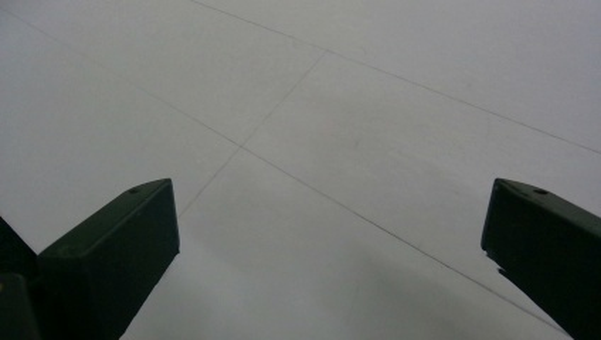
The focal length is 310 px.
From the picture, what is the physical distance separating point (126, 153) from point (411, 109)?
174mm

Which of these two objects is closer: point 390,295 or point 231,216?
point 390,295

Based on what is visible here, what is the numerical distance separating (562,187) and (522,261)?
101 mm

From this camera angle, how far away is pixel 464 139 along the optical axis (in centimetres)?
16.8

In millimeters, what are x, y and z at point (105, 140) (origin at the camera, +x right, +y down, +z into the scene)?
(-123, -18, 194)

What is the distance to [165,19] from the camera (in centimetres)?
25.4

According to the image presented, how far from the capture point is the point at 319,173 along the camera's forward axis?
0.548 ft

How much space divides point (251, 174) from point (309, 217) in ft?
0.14

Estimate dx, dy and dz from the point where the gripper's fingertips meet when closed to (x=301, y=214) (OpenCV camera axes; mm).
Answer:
(-8, 16, 45)

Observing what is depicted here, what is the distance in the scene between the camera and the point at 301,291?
0.458ft

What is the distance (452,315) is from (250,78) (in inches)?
6.94

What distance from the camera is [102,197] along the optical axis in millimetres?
174

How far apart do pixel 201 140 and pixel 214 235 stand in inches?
2.42

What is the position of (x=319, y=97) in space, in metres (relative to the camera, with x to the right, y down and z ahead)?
(0.012, -0.045, 0.193)

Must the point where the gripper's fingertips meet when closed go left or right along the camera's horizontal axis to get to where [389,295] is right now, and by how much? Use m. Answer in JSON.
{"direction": "right", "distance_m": 0.030}

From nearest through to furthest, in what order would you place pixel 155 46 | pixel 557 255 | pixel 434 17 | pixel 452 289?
1. pixel 557 255
2. pixel 452 289
3. pixel 434 17
4. pixel 155 46

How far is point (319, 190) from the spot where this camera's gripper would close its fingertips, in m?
0.05

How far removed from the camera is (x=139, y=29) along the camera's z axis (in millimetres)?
251

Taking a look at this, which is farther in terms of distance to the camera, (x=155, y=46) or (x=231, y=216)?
(x=155, y=46)

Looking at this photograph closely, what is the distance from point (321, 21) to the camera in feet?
0.75

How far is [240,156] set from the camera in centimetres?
17.8

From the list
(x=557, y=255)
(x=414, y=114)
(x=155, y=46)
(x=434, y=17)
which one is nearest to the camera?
(x=557, y=255)

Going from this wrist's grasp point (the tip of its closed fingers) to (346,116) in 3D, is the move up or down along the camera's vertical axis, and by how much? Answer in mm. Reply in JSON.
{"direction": "up", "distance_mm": 38}

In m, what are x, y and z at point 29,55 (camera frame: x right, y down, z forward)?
(-0.220, -0.092, 0.248)

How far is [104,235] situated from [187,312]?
95 millimetres

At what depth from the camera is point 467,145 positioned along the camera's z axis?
16.5 cm

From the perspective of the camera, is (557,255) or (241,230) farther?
(241,230)
